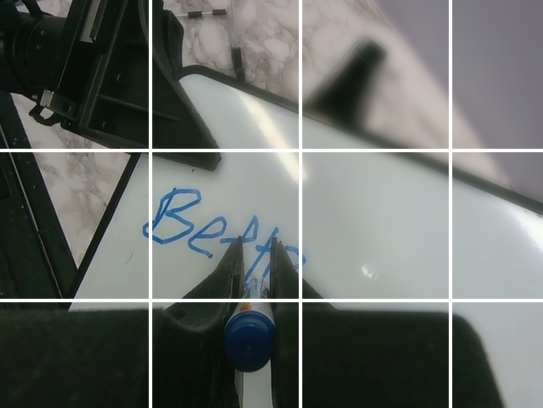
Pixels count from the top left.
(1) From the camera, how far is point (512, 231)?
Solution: Close to 18 cm.
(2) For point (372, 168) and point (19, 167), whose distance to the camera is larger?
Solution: Point (19, 167) is the farther one.
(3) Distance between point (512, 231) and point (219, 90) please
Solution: It's about 19 cm.
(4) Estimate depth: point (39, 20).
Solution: Depth: 21 cm.
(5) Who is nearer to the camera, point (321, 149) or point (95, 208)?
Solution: Going with point (321, 149).
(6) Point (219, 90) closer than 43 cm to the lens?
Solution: yes
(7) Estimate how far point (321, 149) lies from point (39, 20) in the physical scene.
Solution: About 20 cm apart.
